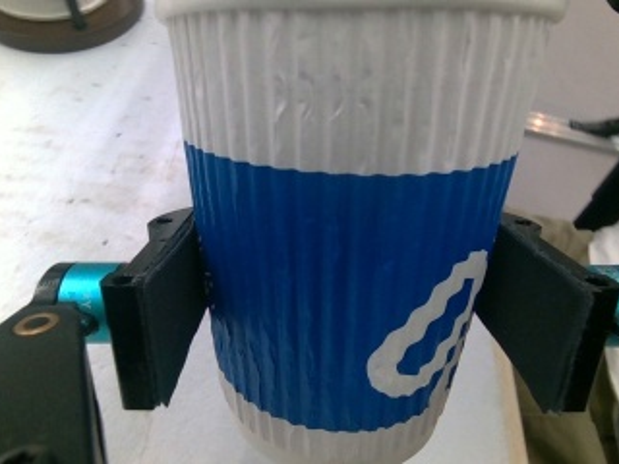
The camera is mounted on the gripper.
point-to-point distance pixel (142, 161)–the cup seen at (354, 240) - 7.4 inches
camera range to the cup seen at (354, 240) - 2.6 inches
depth to pixel (575, 238) - 13.4 inches
depth of pixel (250, 335) - 3.2 inches
pixel (22, 66) camera depth - 9.8 inches
distance from camera to pixel (581, 105) - 48.6 inches
farthest of pixel (281, 424) and pixel (190, 376) - pixel (190, 376)
